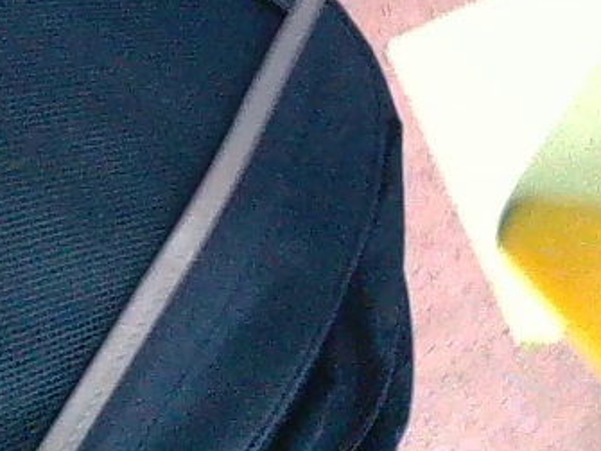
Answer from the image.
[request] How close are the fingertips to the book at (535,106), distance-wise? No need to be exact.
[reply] roughly 10cm
